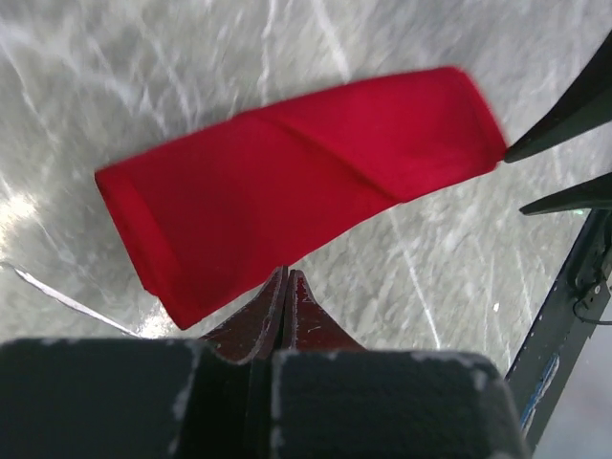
How far into the scene is the cloth at x=228, y=203, counting from the camera?
182 mm
How much jaw opening does the cloth at x=228, y=203 require?
81 mm
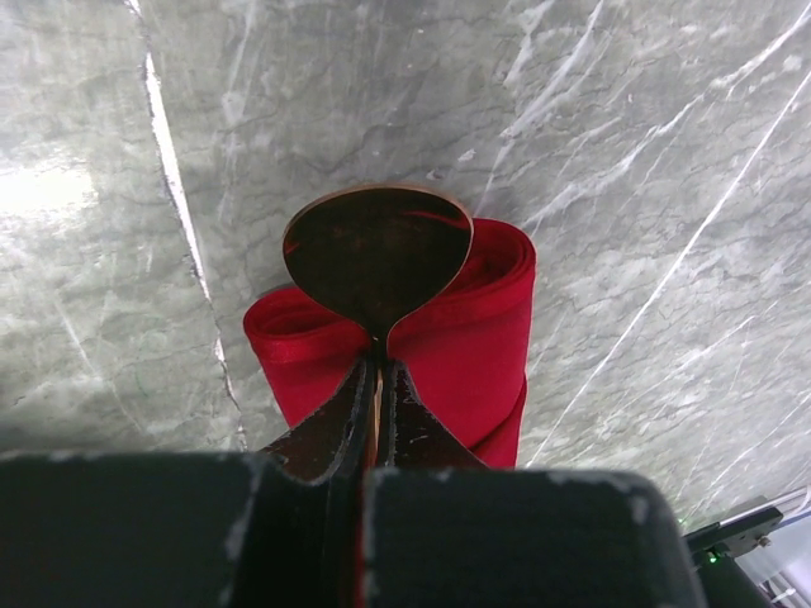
How far into the scene is the shiny copper metal spoon at x=373, y=250, counting from the camera?
124 mm
How much jaw opening does the shiny copper metal spoon at x=373, y=250 require?
41 mm
